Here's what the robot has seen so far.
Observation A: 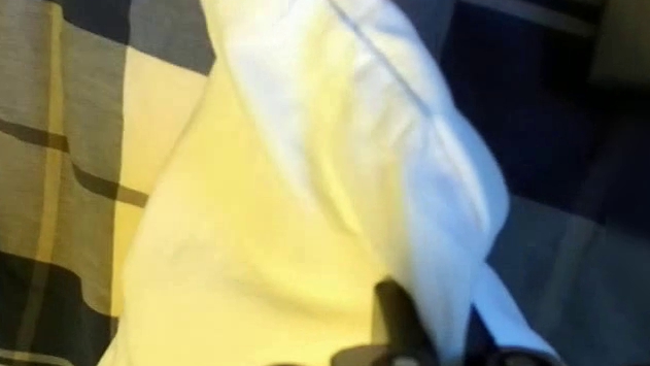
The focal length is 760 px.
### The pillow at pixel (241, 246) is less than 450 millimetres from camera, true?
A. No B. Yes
B. Yes

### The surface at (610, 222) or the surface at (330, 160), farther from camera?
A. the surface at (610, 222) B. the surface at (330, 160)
A. the surface at (610, 222)

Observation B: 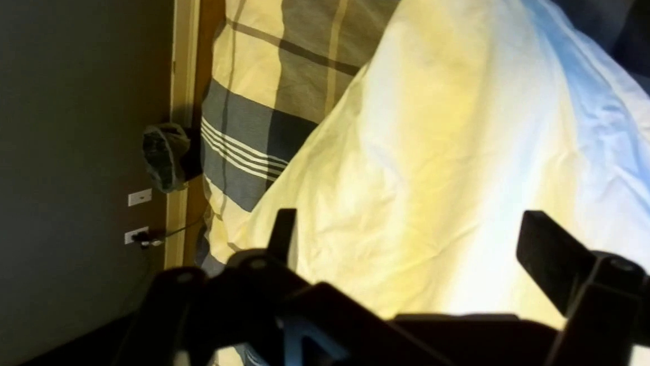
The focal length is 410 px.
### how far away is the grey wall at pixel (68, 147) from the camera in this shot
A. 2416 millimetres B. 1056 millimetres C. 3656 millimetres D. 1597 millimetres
D. 1597 millimetres

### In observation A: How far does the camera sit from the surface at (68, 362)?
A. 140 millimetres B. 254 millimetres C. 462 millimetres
C. 462 millimetres

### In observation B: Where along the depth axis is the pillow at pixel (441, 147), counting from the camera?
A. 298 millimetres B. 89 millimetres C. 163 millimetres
A. 298 millimetres

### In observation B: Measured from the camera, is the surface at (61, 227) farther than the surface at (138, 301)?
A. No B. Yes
A. No

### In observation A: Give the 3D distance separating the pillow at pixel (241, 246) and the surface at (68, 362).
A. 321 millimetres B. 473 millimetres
A. 321 millimetres

